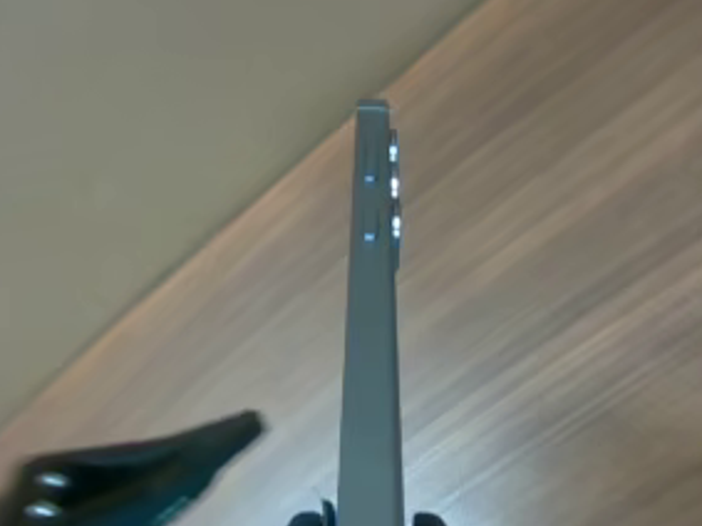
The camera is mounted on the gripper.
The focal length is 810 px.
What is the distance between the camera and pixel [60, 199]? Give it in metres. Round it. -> About 0.57 metres.
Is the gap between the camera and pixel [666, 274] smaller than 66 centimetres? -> Yep.
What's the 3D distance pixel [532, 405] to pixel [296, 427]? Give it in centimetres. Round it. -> About 18 centimetres.
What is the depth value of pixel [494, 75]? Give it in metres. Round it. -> About 0.54 metres.
